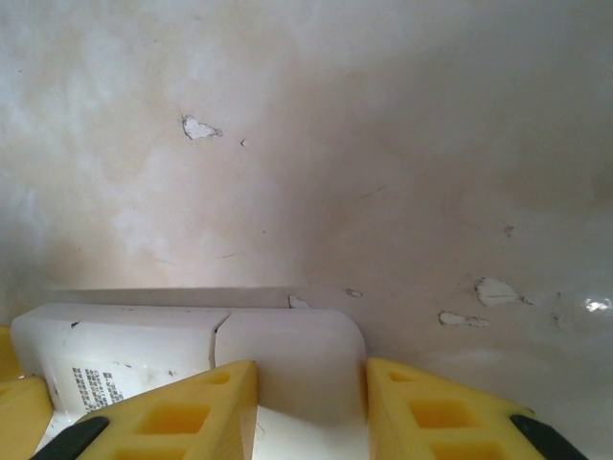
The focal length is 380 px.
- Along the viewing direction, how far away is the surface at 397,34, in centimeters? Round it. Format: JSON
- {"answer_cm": 7}
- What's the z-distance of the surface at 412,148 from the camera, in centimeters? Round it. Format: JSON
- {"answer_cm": 8}
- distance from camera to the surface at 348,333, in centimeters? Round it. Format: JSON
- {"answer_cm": 9}
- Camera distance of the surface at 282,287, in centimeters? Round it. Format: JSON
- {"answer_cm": 10}
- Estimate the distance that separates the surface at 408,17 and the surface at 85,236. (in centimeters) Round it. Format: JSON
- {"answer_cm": 12}
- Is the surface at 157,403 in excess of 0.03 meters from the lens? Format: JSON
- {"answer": true}
